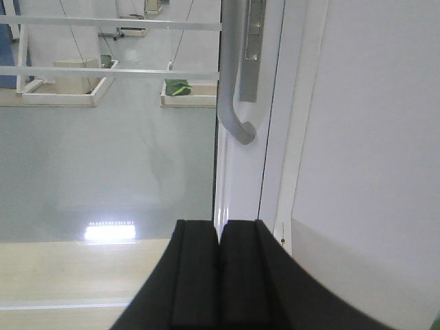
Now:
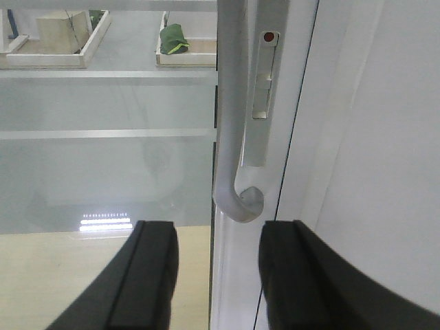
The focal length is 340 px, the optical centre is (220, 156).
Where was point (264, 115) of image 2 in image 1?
[255, 57]
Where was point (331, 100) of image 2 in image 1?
[304, 46]
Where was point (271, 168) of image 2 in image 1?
[261, 104]
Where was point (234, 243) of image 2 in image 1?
[232, 177]
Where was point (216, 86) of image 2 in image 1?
[219, 33]
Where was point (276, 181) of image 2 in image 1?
[266, 118]
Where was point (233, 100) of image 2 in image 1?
[232, 31]
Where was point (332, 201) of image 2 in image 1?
[311, 141]
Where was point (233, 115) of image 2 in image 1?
[232, 43]
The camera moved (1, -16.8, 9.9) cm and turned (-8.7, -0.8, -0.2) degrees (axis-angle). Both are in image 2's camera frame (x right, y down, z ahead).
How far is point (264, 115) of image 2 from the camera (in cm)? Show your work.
Same point in image 1: (255, 57)
Lens distortion: small
With the camera's turn undone = (255, 57) rotated by (8.7, 0.8, 0.2) degrees = (262, -2)
Shift in y = -2 − 115 = -117 px
Pixels from centre = -2 − 156 = -158 px
Depth = (focal length × move down − pixels from centre × move ahead) / shift = (340 × (-16.8) − (-158) × 9.9) / (-117) = (-5712 − (-1564.2)) / (-117) = -4147.8 / (-117) = 35.5 cm
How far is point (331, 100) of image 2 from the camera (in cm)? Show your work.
Same point in image 1: (304, 46)
Lens distortion: small
With the camera's turn undone = (304, 46) rotated by (8.7, 0.8, 0.2) degrees = (315, -15)
Shift in y = -15 − 100 = -115 px
Pixels from centre = -15 − 156 = -171 px
Depth = (focal length × move down − pixels from centre × move ahead) / shift = (340 × (-16.8) − (-171) × 9.9) / (-115) = (-5712 − (-1692.9)) / (-115) = -4019.1 / (-115) = 34.9 cm
